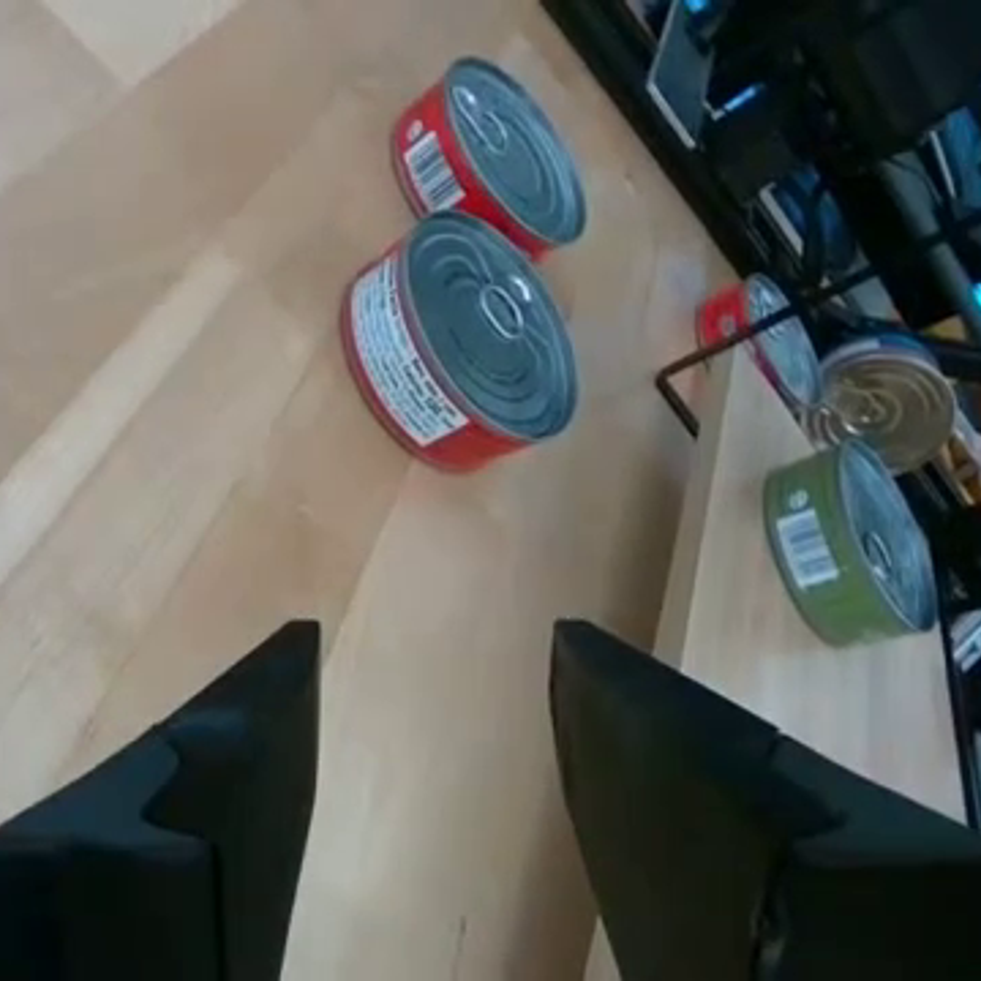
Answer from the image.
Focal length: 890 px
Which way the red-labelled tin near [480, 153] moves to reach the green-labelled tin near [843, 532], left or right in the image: right.
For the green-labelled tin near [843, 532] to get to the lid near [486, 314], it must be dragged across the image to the left.
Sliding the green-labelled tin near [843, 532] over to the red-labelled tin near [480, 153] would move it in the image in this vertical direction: up.
